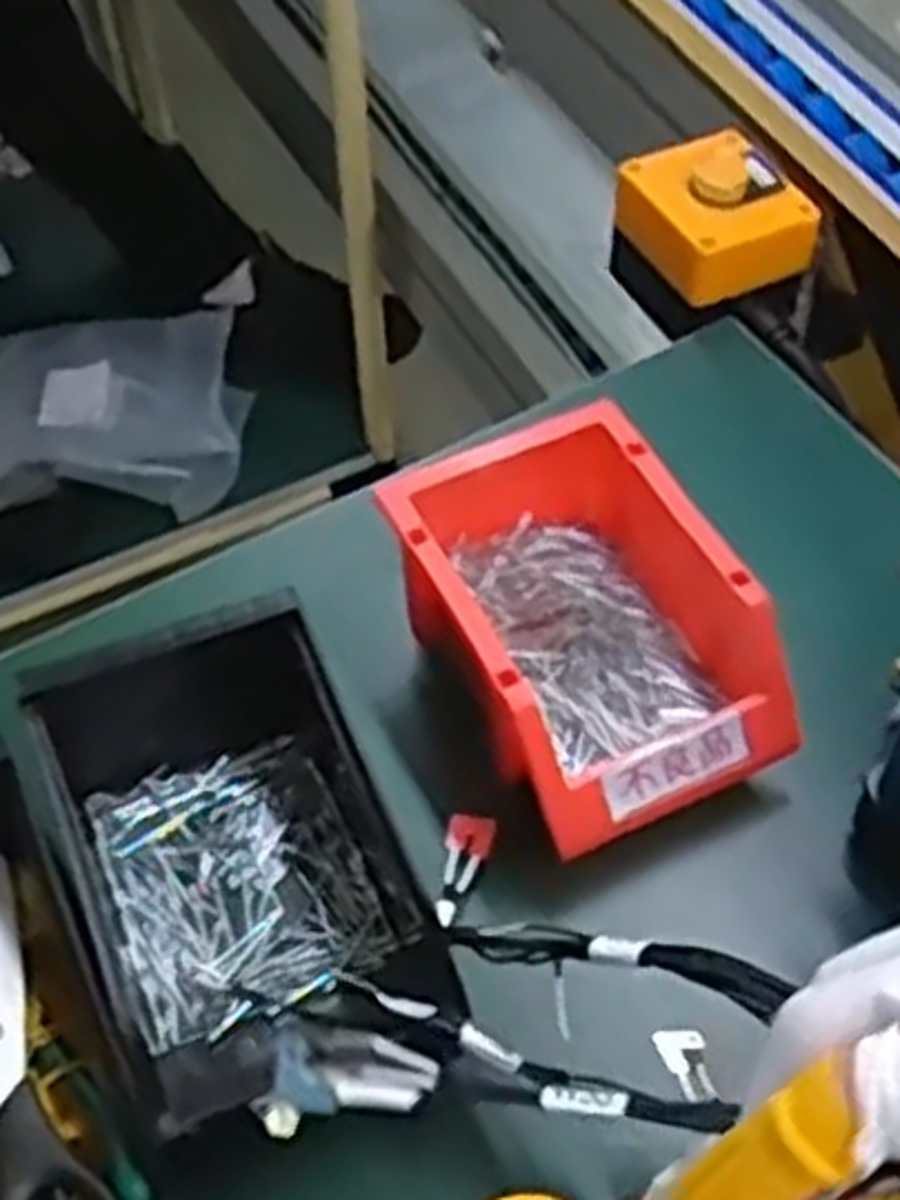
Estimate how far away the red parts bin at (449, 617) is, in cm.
60.0
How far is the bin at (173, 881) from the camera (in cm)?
53.4
